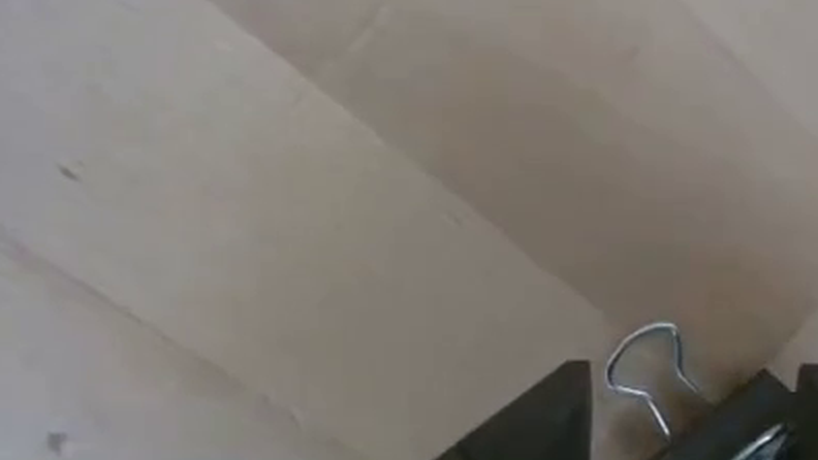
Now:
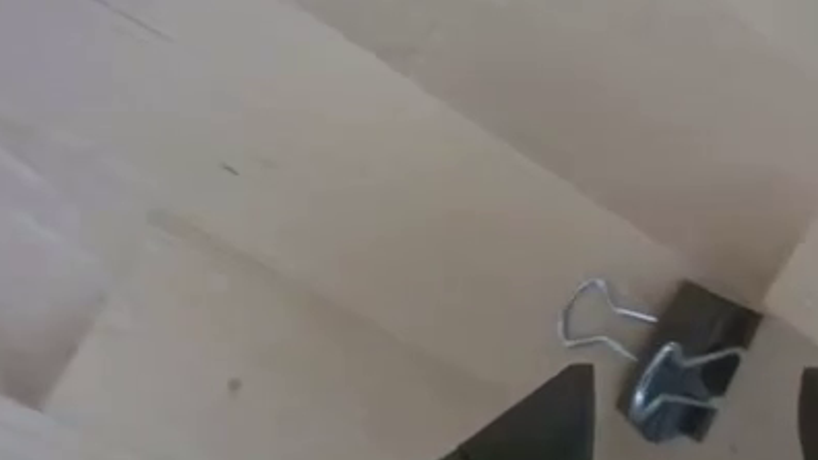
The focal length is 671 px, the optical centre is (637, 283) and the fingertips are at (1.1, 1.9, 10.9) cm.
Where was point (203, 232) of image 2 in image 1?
[26, 249]
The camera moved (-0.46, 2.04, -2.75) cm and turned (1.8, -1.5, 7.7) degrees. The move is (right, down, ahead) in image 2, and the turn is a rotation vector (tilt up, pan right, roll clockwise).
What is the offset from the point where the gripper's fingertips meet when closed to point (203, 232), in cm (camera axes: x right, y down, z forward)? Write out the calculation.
Same point in image 1: (26, 249)
Lens distortion: small
Corrected for the turn = (26, 249) rotated by (-1.8, 1.5, -7.7) degrees = (59, 350)
Parallax in x = 59 - 203 = -144 px
Pixels from centre = 59 - 637 = -578 px
Depth = (focal length × move right - pixels from centre × move ahead) / parallax = (671 × (-0.46) - (-578) × (-2.75)) / (-144) = (-308.66 - 1589.5) / (-144) = -1898.16 / (-144) = 13.2 cm
Right of the camera = (x - centre x) × depth / focal length = (203 - 637) × 13.2 / 671 = -8.5 cm
Down from the camera = (y - centre y) × depth / focal length = (232 - 283) × 13.2 / 671 = -1.0 cm
From the fingertips = (right, down, depth) - fingertips = (-8.5, -1.0, 13.2) - (1.1, 1.9, 10.9) = (-9.6, -2.9, 2.3) cm
Between the fingers? no
